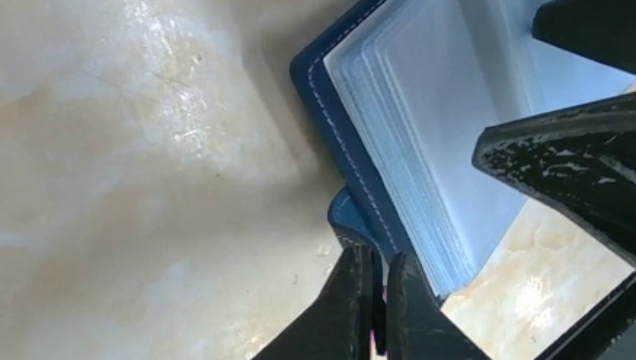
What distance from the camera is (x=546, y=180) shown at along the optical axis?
161 mm

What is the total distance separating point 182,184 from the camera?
0.525 feet

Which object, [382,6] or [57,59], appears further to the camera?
[382,6]

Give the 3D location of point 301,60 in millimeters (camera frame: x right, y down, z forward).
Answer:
(-4, -31, 165)

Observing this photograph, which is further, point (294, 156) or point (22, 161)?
point (294, 156)

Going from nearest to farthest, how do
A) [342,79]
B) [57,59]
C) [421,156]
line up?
[57,59] < [342,79] < [421,156]

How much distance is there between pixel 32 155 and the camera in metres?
0.138

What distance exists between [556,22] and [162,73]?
131 millimetres

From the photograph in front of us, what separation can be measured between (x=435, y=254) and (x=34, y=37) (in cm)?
12.6

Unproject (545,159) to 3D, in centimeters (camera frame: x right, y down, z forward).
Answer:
(5.8, -0.5, 15.7)

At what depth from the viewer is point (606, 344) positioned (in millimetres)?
334

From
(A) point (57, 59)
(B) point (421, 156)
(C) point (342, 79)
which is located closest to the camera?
(A) point (57, 59)

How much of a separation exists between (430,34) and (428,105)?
2.0 cm

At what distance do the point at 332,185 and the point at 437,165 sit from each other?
32mm

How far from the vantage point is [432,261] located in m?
0.197

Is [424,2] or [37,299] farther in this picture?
[424,2]

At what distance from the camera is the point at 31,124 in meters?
0.136

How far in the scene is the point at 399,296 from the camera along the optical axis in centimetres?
10.9

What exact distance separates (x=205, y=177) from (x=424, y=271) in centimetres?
7.7

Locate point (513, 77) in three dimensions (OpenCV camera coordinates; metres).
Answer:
(0.066, -0.034, 0.206)

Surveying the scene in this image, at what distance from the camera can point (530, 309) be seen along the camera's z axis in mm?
276

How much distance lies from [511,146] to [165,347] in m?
0.104

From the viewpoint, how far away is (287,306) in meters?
0.190
